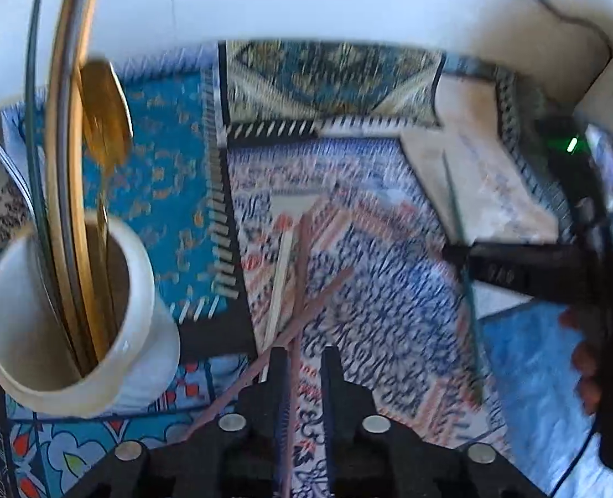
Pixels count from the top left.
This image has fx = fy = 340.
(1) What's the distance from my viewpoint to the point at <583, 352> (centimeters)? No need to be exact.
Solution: 14
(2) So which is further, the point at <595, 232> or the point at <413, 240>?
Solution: point at <413, 240>
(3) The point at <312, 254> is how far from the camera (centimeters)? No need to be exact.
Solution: 24
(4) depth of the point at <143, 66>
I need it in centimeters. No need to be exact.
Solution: 26
